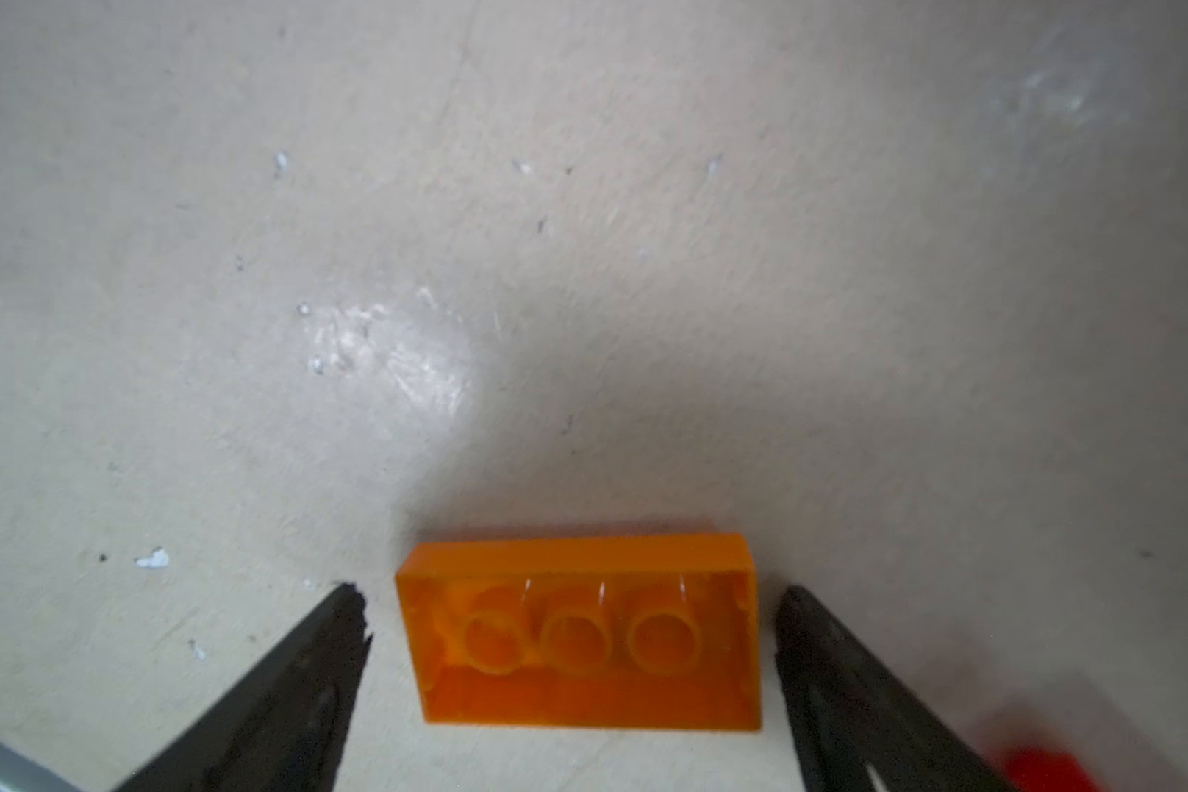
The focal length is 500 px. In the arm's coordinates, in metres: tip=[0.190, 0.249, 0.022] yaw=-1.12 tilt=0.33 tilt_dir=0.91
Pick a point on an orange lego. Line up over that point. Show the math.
Orange lego: pixel (556, 631)
Spot straight below the gripper: (565, 628)
Error right in the image ≈ -0.002 m
Error up in the image ≈ 0.001 m
Image right, in the arm's axes = (cos(yaw), sin(yaw)) = (cos(-1.12), sin(-1.12)) = (0.436, -0.900)
Image up, in the arm's axes = (-sin(yaw), cos(yaw)) = (0.900, 0.436)
Move = error right * image right + error up * image up = -0.002 * (0.436, -0.900) + 0.001 * (0.900, 0.436) = (0.000, 0.002) m
Goal = tip + move = (0.190, 0.249) + (0.000, 0.002) = (0.190, 0.251) m
Distance to move = sqrt(0.000^2 + 0.002^2) = 0.002 m
Lined up already (within 0.02 m)? 0.002 < 0.02, so yes
